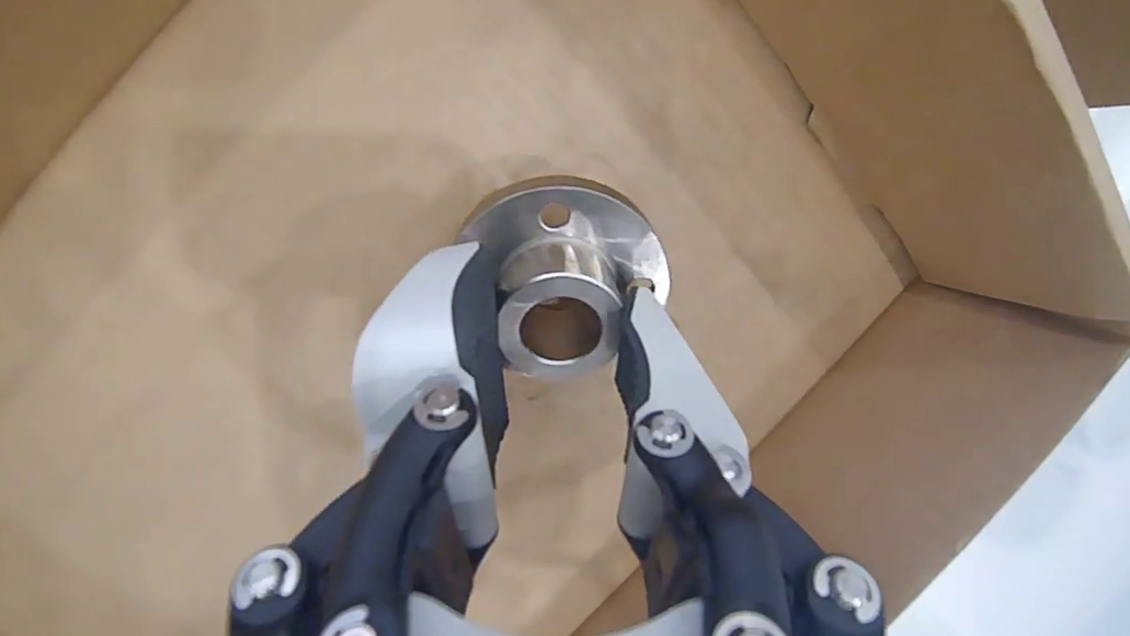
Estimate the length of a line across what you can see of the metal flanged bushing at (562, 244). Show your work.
Real size ≈ 4.6 cm
Opposite edges: (538, 179), (605, 361)
Apparent size = sqrt((605 - 538)^2 + (361 - 179)^2) = 194 px
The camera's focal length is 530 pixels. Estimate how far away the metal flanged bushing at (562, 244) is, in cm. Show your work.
Depth = focal length * real size / apparent size = 530 * 4.6 / 194 = 12.6 cm
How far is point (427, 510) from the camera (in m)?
0.08
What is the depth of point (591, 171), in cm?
14.3
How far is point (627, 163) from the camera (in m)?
0.14
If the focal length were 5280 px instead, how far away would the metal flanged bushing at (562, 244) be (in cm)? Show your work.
Depth = focal length * real size / apparent size = 5280 * 4.6 / 194 = 125.2 cm
